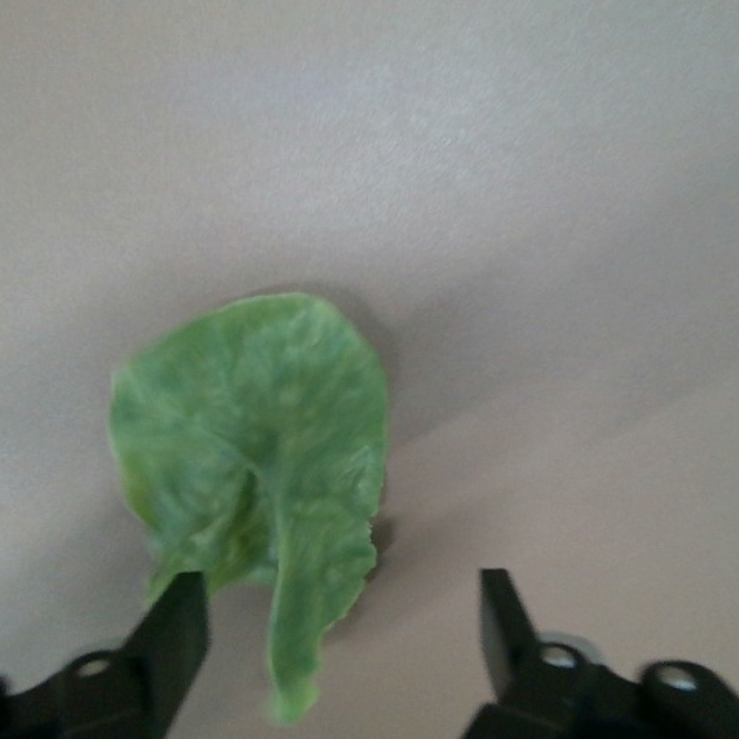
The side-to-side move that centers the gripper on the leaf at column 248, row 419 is 3.3 cm left.
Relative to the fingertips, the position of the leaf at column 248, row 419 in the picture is higher.
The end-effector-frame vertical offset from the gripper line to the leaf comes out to 4.0 cm up.
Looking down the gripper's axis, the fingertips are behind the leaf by 3.6 cm.
